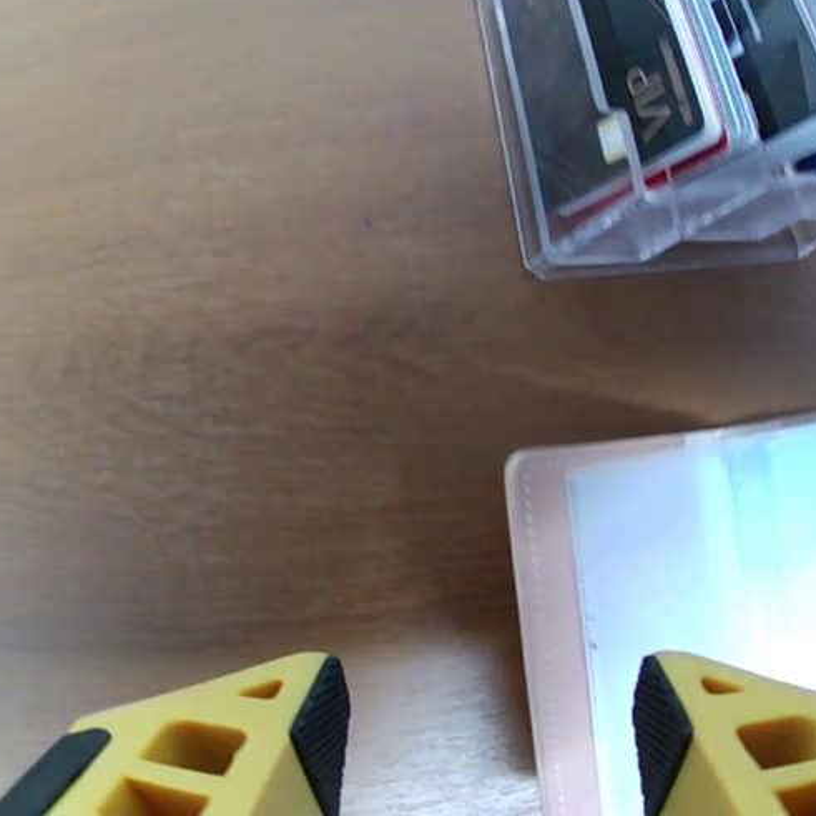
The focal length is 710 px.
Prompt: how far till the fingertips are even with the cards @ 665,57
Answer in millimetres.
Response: 113

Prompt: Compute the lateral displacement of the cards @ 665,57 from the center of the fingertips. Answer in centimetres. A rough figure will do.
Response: right 4

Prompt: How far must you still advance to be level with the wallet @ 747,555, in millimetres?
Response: 73

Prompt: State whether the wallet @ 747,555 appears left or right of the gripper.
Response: right

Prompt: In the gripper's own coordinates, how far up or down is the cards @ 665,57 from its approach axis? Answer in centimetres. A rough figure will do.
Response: up 7

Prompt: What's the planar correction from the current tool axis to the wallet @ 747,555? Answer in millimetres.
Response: right 67, down 55

